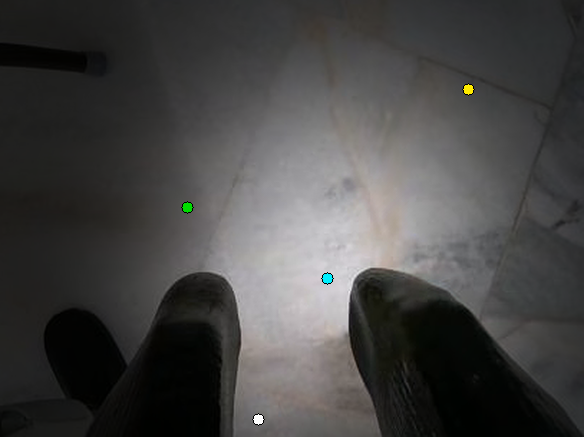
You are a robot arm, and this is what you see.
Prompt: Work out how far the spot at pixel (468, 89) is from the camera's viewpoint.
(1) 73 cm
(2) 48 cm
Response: 1

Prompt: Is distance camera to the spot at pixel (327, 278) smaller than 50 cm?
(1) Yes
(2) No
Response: 2

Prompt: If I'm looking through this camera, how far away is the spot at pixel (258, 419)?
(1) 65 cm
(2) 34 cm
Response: 1

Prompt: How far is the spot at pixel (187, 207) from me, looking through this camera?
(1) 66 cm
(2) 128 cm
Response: 1

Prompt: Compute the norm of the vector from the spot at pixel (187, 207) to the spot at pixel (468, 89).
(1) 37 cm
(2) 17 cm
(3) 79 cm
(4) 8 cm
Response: 1

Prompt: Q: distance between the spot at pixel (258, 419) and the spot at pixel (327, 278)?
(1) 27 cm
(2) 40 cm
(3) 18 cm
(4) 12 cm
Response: 3

